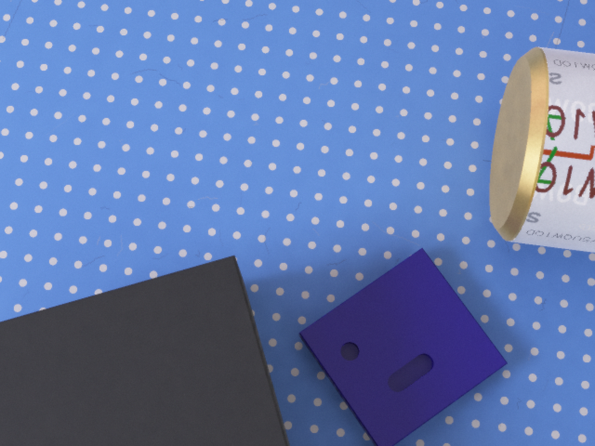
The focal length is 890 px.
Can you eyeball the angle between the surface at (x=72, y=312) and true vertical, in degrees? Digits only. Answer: 90
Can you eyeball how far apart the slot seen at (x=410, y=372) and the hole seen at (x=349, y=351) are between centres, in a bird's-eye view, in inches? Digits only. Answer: 1.0
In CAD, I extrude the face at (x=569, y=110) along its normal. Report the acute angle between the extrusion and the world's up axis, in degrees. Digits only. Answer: 0
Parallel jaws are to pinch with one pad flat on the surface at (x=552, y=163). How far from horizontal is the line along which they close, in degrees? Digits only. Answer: 60
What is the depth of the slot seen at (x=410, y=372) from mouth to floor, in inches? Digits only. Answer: 0.2
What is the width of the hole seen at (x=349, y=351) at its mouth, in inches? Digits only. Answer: 0.3
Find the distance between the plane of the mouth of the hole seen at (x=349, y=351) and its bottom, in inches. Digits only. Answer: 0.2
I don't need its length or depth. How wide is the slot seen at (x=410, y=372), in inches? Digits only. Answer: 0.3
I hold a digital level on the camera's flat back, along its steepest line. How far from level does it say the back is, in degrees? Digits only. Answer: 14
